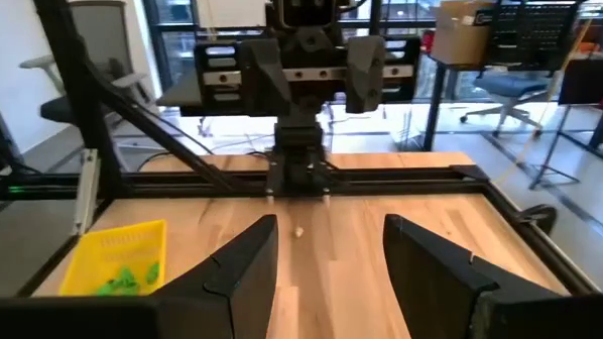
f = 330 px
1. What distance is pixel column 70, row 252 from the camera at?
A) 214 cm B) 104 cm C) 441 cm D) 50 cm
D)
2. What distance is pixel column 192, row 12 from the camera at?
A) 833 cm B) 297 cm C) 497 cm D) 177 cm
B)
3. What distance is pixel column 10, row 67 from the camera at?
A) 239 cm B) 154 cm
A)
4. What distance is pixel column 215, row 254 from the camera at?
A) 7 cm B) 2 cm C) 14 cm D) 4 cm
A)
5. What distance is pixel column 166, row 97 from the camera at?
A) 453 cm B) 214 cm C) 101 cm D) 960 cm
C)
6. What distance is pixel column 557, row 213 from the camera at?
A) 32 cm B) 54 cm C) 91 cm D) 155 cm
B)
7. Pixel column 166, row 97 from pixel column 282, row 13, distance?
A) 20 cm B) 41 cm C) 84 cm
C)
